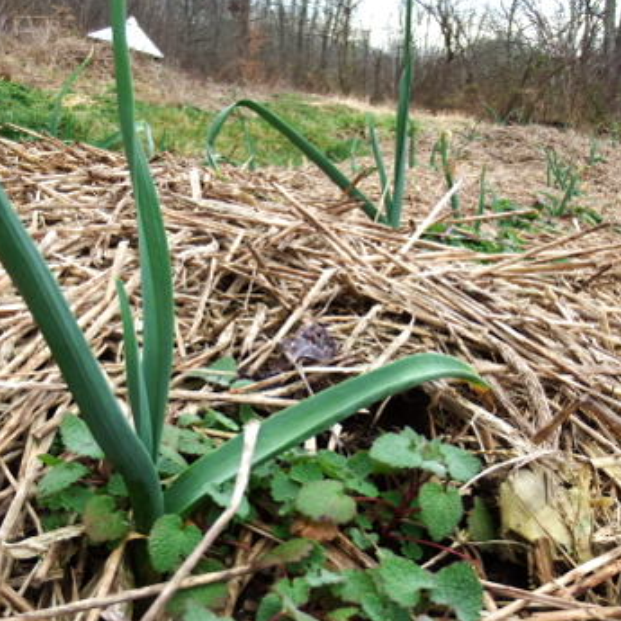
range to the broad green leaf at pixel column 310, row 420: 32 cm
